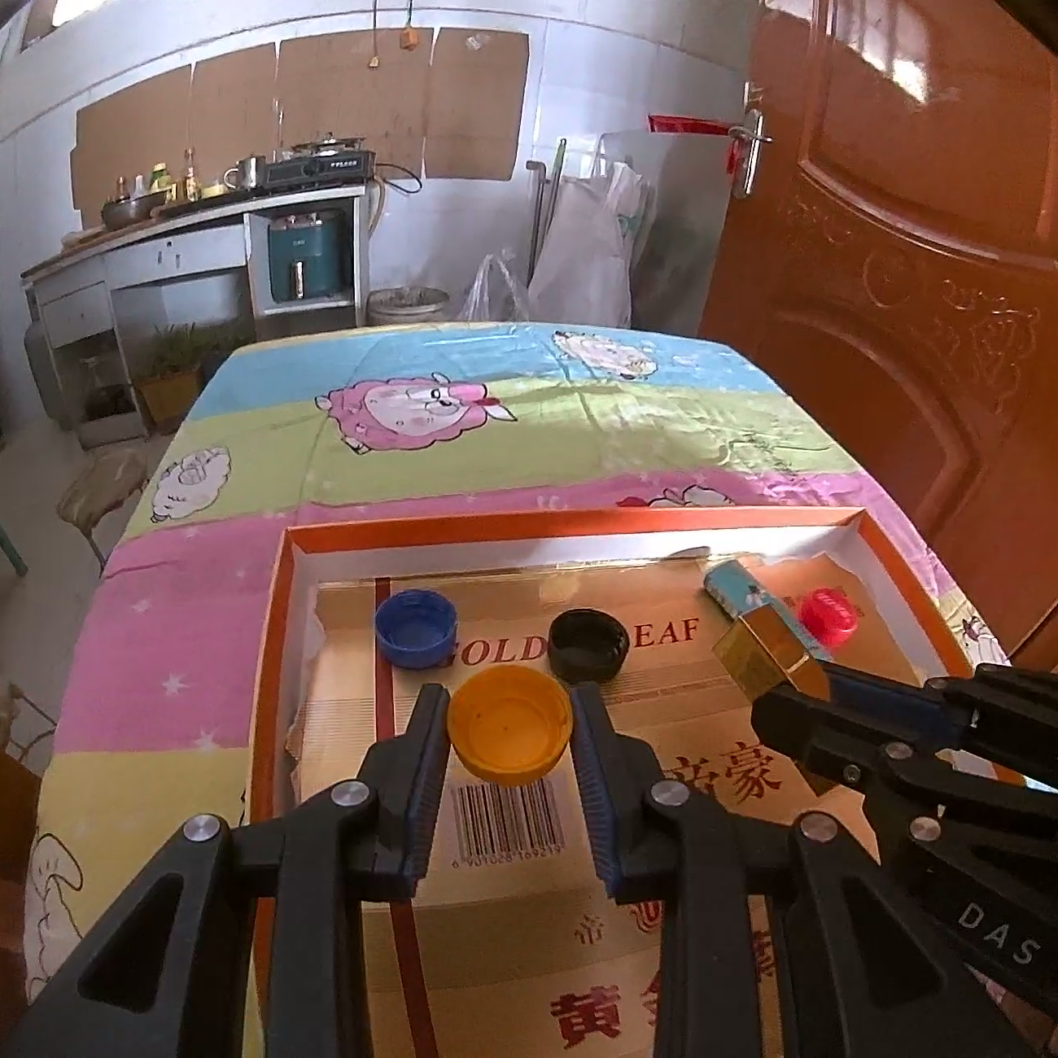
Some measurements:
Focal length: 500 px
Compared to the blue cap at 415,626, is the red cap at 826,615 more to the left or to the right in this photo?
Right.
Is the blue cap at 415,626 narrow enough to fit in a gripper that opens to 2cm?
No.
